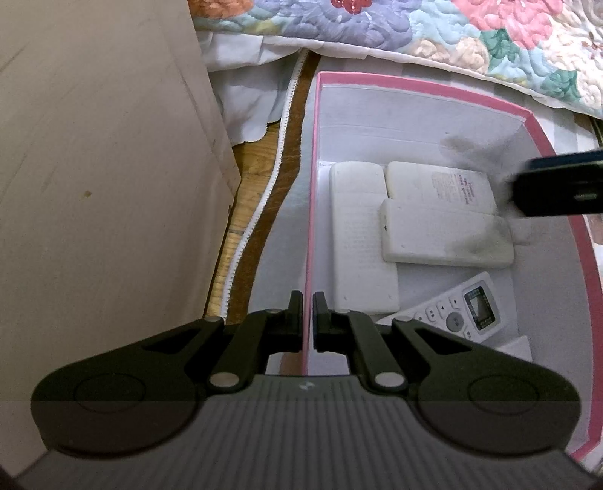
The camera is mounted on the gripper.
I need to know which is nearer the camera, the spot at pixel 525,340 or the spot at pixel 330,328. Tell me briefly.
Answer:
the spot at pixel 330,328
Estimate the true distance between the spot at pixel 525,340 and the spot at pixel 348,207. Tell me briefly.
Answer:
I get 21.1 cm.
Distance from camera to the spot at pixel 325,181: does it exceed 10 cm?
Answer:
yes
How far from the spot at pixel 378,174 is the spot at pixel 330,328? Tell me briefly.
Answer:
I get 19.4 cm.
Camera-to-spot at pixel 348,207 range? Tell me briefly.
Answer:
Estimated at 24.6 cm.
